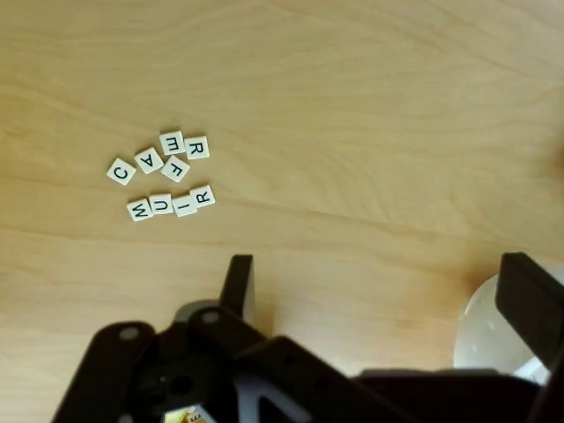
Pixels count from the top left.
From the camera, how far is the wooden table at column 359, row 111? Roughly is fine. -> 0.40 m, roughly.
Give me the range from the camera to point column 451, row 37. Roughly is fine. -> About 0.38 m from the camera.
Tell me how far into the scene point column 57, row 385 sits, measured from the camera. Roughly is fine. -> Depth: 0.53 m.
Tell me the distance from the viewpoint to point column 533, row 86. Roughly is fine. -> Looks like 0.41 m.
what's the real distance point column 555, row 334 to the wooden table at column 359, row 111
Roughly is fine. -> My estimate is 0.31 m.
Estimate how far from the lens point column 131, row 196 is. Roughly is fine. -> About 0.42 m.
